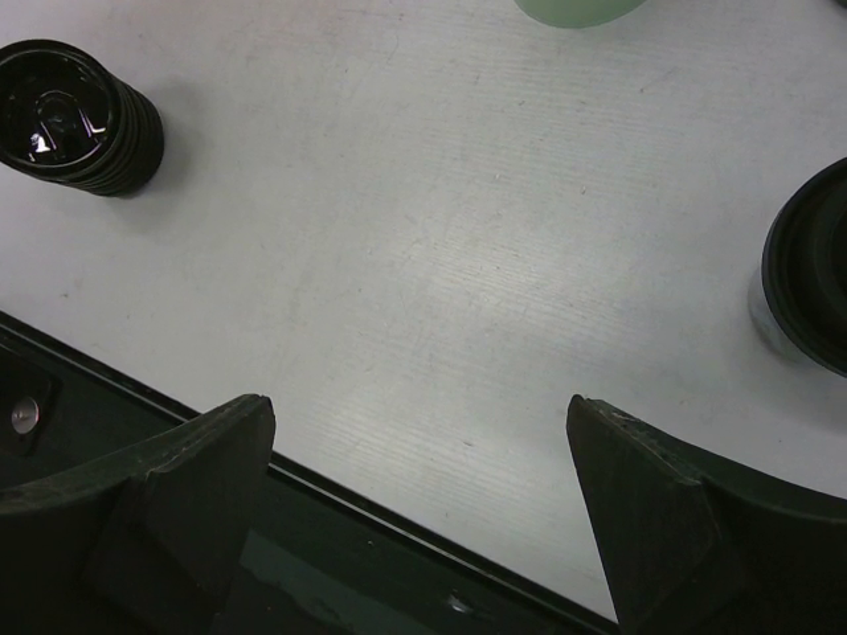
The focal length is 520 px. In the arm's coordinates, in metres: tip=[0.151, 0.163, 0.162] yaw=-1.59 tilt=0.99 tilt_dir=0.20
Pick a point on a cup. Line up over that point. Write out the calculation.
Cup: pixel (69, 122)
Spot straight below the gripper: (504, 372)
Error right in the picture ≈ -0.283 m
Error up in the picture ≈ 0.167 m
Picture right, in the arm's axes = (cos(yaw), sin(yaw)) = (cos(-1.59), sin(-1.59)) = (-0.019, -1.000)
Picture up, in the arm's axes = (-sin(yaw), cos(yaw)) = (1.000, -0.019)
Move = error right × picture right + error up × picture up = -0.283 × (-0.019, -1.000) + 0.167 × (1.000, -0.019) = (0.172, 0.280) m
Goal = tip + move = (0.151, 0.163) + (0.172, 0.280) = (0.323, 0.443) m
Distance to move = √(0.172² + 0.280²) = 0.329 m
Lined up before moving (within 0.02 m)? 0.329 ≥ 0.02, so no
